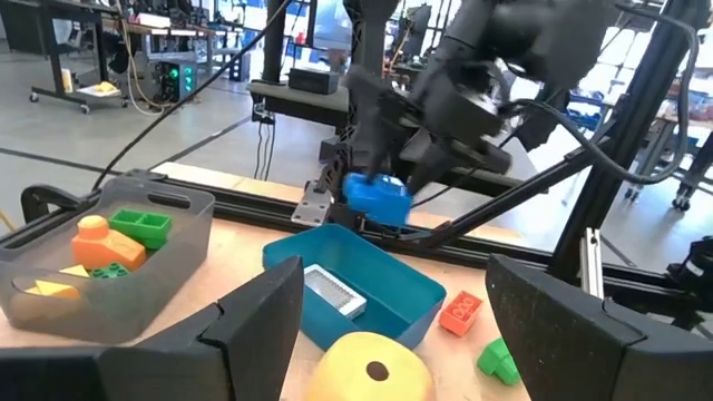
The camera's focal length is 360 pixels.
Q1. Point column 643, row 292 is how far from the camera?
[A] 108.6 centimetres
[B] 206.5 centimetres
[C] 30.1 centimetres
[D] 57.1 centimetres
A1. D

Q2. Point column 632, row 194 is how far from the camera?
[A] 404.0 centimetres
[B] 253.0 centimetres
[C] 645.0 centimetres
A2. A

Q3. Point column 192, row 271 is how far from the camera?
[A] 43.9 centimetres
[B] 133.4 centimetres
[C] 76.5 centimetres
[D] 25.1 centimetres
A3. A

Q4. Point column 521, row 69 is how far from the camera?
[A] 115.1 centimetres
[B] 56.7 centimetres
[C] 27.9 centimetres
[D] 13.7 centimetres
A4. C

